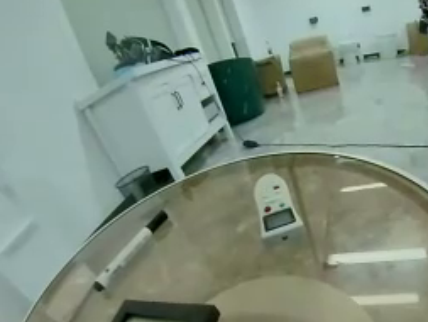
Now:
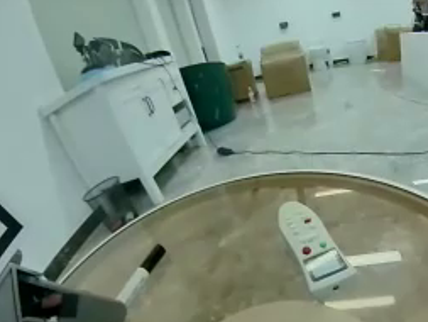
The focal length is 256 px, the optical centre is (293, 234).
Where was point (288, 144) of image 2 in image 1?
[311, 137]
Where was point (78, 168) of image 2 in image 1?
[112, 158]
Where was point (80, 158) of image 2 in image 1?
[113, 149]
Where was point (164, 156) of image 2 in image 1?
[193, 148]
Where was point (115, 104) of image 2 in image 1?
[146, 98]
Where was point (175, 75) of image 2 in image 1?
[203, 71]
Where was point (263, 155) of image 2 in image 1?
[286, 147]
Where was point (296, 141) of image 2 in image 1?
[319, 134]
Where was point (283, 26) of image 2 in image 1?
[313, 21]
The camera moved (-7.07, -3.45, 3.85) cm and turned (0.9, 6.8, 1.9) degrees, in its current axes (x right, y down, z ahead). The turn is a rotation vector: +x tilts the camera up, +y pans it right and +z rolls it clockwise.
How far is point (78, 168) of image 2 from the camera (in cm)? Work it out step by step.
In image 1: (112, 158)
Lens distortion: too large to triangulate
Estimated depth: about 127.9 cm
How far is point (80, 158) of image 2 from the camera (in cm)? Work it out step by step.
In image 1: (113, 149)
Lens distortion: too large to triangulate
Estimated depth: about 123.7 cm
